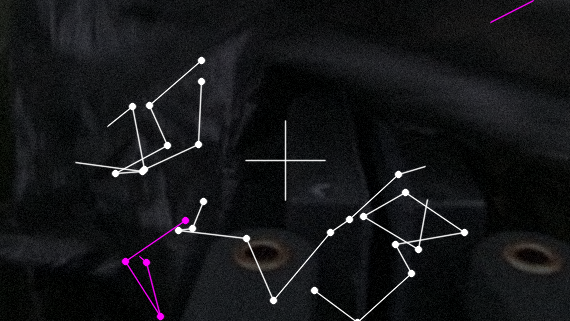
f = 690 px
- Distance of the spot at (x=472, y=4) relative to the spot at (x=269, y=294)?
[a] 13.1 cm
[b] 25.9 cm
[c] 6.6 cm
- c
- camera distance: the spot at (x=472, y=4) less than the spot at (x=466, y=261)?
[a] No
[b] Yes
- a
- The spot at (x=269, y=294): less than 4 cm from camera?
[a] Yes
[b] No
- b
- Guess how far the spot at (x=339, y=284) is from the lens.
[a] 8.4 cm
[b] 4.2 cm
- a
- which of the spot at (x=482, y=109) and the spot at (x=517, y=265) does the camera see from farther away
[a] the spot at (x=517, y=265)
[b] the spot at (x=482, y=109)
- b
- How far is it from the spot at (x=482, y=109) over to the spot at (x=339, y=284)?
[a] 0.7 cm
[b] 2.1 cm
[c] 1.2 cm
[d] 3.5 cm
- d
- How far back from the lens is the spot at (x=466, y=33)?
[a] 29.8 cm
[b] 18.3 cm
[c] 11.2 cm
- c
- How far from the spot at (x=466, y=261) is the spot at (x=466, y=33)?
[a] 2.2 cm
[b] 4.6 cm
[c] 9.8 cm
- b
